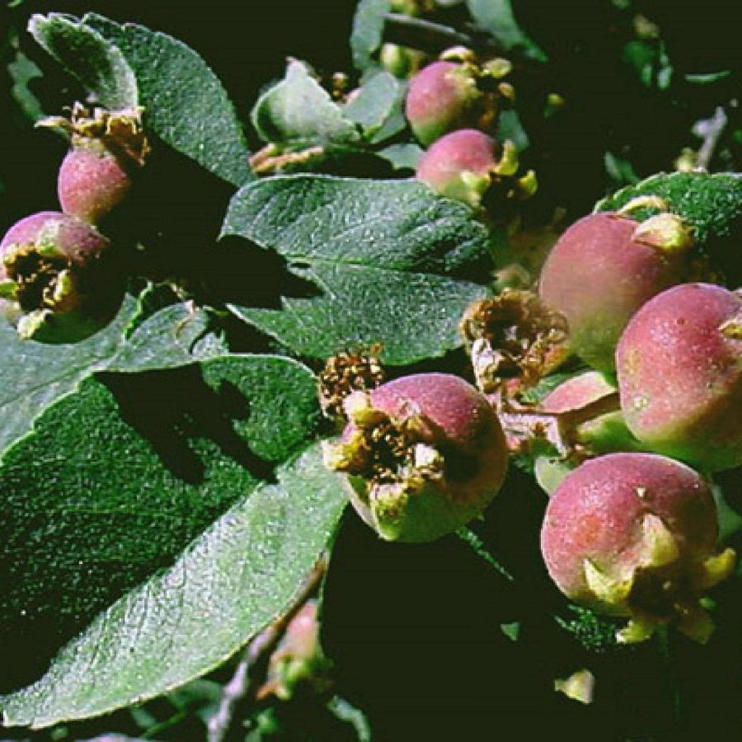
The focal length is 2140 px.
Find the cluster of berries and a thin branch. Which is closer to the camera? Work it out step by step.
Cluster of berries: at (464, 128), depth ~ 15.5 cm
Thin branch: at (424, 34), depth ~ 17.8 cm
Compare the depths: 15.5 < 17.8
Closer to the camera: cluster of berries
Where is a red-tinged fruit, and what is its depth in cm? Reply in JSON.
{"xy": [636, 542], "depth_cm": 10.9}
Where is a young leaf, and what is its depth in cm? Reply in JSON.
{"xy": [363, 262], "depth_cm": 12.8}
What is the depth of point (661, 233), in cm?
11.8
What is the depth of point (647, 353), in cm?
11.3
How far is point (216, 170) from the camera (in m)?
0.135
